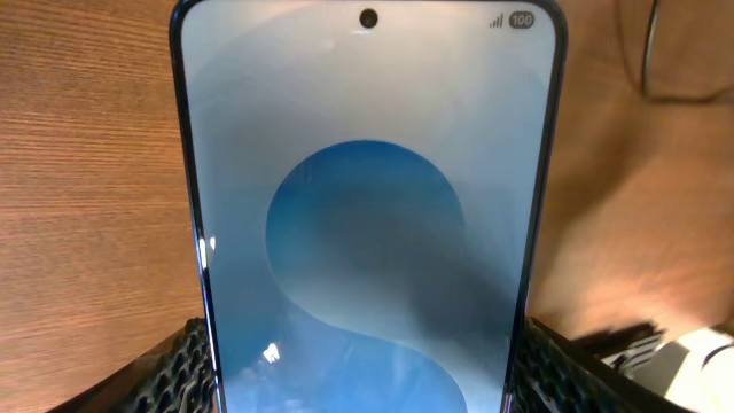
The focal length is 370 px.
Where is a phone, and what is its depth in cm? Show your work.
Location: (368, 107)
Endpoints: (192, 206), (540, 206)
Span in the image = 540 - 192 = 348 px
Physical span ≈ 7.9 cm
Distance from the camera = focal length × physical span / span in the image = 370 × 7.9 / 348 = 8.4 cm
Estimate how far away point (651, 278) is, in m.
0.505
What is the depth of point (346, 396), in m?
0.097
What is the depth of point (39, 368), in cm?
21.0
